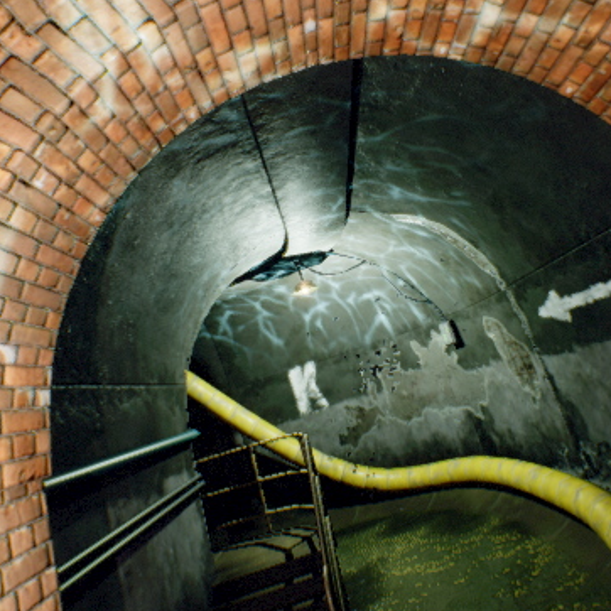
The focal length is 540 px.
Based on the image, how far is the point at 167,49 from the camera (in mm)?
2080

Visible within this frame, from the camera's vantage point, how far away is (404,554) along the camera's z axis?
8.53 metres

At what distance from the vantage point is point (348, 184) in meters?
6.25

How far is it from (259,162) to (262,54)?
2.65 meters

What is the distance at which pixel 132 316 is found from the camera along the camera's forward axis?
5.06 metres

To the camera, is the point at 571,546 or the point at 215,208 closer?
the point at 215,208

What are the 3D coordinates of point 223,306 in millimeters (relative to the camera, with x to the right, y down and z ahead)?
(-1539, -43, 10614)

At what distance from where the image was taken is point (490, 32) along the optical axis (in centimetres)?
233

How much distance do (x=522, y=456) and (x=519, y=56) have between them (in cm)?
729

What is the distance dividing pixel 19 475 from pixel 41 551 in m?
0.32

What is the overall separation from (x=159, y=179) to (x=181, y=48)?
7.08ft

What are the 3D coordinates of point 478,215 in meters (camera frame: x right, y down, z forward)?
(2.00, -1.06, 6.01)

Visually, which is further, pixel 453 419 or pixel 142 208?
pixel 453 419

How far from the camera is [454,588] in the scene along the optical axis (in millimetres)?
6770

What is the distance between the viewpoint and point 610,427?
5604mm

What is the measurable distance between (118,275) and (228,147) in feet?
4.53

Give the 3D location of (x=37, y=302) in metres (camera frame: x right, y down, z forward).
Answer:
(-1.08, -0.03, 2.30)

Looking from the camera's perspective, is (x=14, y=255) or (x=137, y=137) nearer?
(x=14, y=255)

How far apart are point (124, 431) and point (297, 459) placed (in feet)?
19.9

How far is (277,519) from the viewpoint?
11327mm

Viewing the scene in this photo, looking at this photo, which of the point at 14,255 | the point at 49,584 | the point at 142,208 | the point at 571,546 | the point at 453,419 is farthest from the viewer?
the point at 453,419

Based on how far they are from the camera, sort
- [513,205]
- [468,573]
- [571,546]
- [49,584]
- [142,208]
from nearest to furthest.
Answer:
1. [49,584]
2. [142,208]
3. [513,205]
4. [571,546]
5. [468,573]

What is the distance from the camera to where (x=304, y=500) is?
37.2ft
